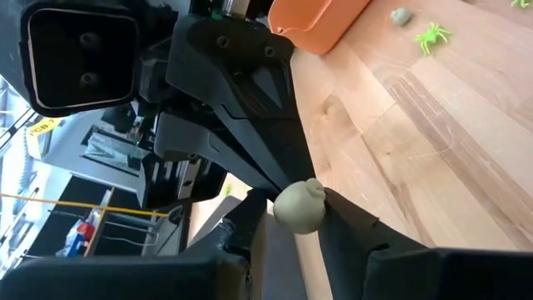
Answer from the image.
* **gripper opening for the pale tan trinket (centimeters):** 2
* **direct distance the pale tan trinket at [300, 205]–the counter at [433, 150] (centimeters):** 17
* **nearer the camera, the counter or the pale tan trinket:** pale tan trinket
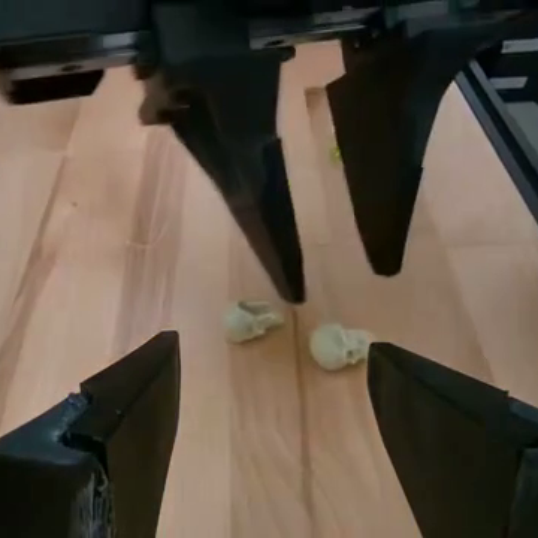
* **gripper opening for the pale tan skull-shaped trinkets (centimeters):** 2
